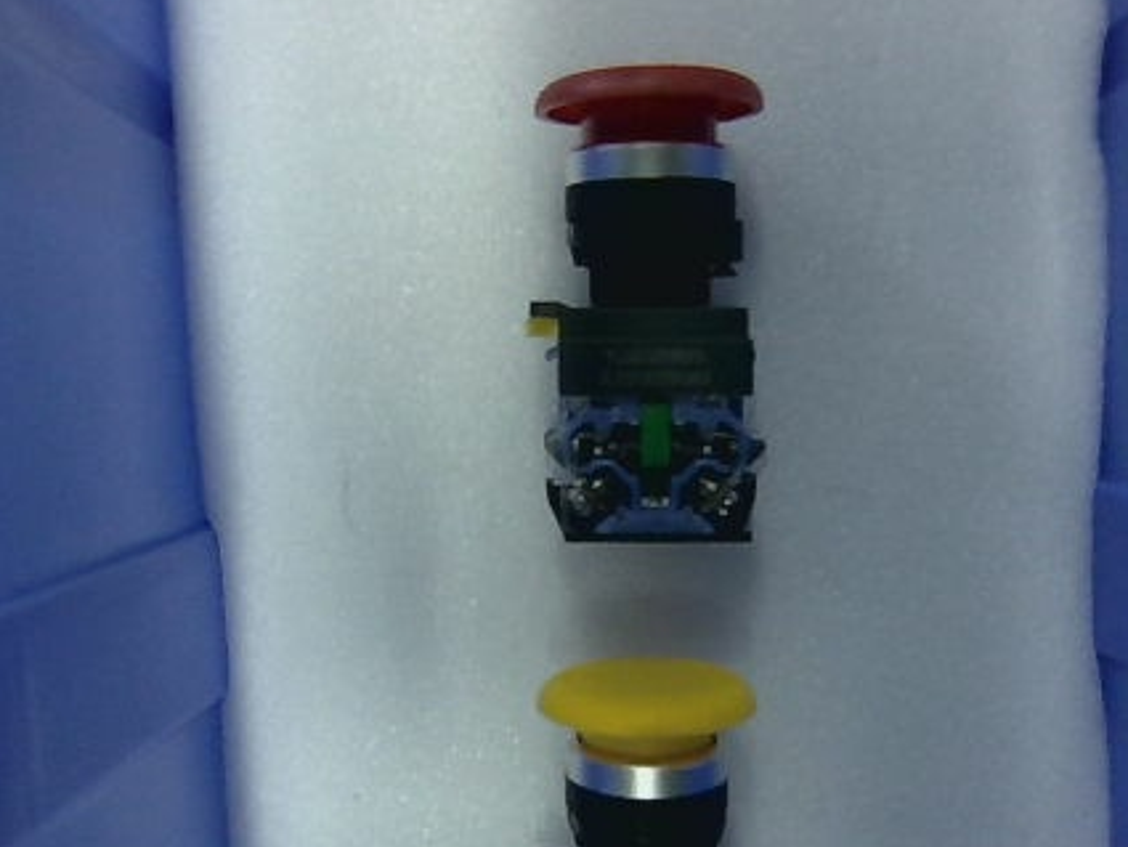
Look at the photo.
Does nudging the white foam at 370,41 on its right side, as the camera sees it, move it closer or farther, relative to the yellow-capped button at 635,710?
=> farther
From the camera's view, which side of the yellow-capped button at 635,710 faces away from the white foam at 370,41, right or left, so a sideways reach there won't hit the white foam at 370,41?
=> right
